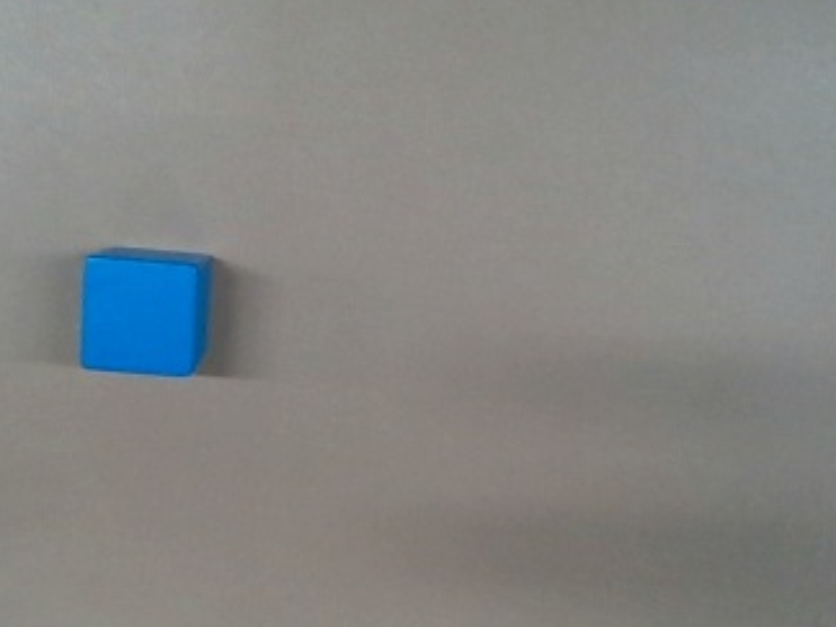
Edge to edge, how wide is the blue block at 145,316? (in inches)
=> 2.1 inches
i need the depth for the blue block at 145,316
(in inches)
=> 16.8 inches
